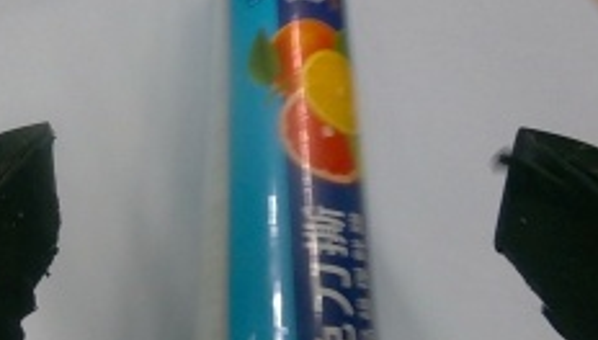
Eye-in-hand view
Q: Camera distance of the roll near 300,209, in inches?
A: 6.9 in.
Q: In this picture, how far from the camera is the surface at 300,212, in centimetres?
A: 17.6 cm.
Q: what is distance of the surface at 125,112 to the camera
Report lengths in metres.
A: 0.230 m.
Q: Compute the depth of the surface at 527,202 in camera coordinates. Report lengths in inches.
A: 3.6 in.
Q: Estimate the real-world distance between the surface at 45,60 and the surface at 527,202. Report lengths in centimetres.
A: 20.3 cm.
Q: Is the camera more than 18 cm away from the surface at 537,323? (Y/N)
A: Y.
